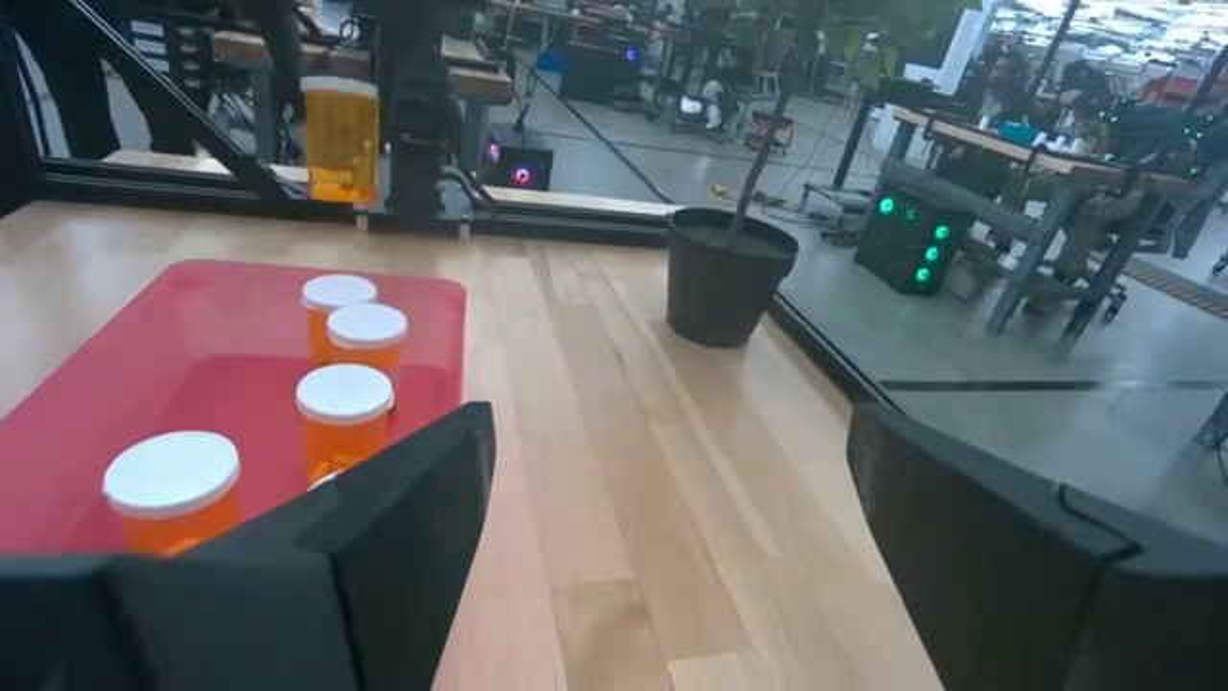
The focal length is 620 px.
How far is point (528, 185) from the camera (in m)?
2.957
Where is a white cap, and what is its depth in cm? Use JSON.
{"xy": [173, 473], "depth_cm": 24.4}
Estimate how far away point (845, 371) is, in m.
0.545
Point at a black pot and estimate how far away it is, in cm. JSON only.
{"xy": [726, 275], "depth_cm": 52.7}
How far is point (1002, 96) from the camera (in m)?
3.274
